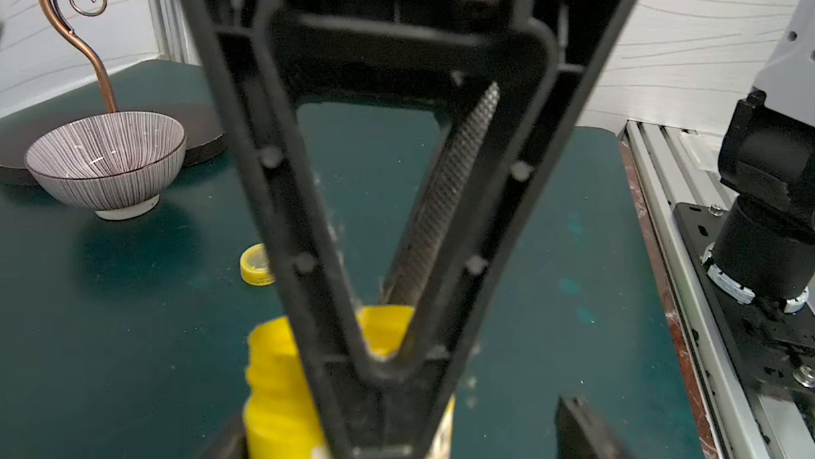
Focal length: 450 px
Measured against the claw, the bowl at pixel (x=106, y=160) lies left.
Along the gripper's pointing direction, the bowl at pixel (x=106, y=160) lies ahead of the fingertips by 298 mm.
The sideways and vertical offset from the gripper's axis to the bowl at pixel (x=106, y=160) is 277 mm left and 84 mm down.
